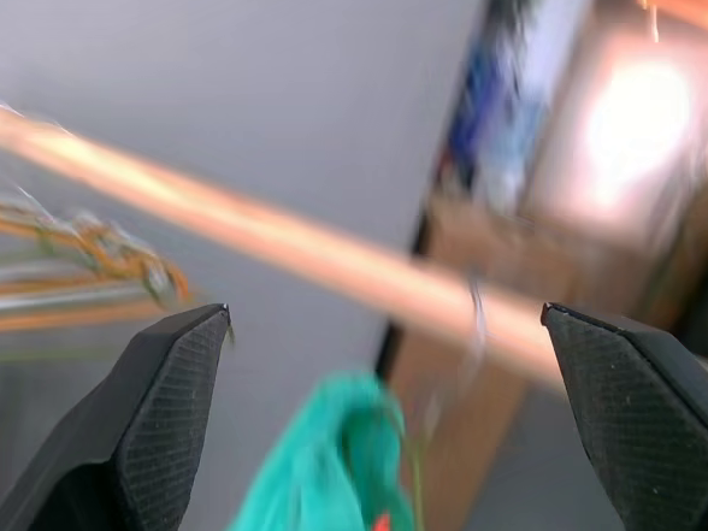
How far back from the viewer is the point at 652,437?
73 mm

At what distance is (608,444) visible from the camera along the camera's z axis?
0.078m

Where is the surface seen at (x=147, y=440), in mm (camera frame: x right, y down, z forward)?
(-29, 24, 64)

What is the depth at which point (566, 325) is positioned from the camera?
98mm

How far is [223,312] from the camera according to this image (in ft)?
0.351

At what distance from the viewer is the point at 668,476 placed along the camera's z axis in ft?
0.233

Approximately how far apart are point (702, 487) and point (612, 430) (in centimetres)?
1.7

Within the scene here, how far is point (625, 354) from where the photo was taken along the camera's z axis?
0.081 meters

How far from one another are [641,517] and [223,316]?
0.085 m

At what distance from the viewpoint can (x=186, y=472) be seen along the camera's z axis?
0.260 feet

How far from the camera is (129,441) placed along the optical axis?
60 mm

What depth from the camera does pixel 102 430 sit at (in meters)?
0.061

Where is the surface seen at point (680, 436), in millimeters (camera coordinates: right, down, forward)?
(46, 24, 68)

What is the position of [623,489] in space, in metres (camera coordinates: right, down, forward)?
(0.042, 0.035, 0.074)

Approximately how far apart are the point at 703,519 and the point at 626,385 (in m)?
0.020

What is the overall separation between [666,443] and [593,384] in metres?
0.015

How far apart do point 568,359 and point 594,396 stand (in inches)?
0.55
